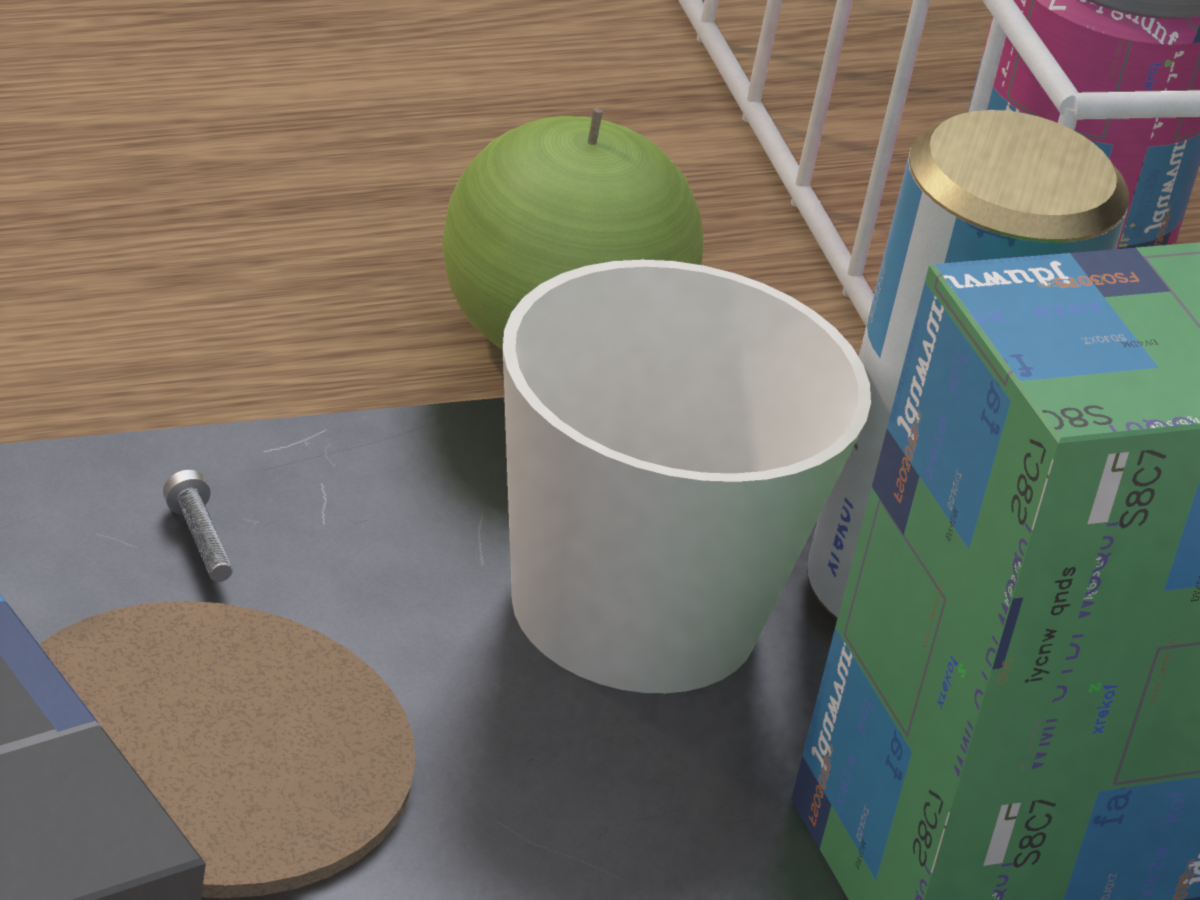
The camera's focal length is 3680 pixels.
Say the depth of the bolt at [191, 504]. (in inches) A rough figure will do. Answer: 36 inches
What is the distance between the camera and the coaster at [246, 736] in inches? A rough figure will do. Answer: 34 inches
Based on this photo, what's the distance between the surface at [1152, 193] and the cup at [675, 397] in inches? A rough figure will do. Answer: 7 inches
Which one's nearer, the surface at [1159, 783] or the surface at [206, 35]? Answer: the surface at [1159, 783]
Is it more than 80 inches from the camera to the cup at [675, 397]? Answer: no
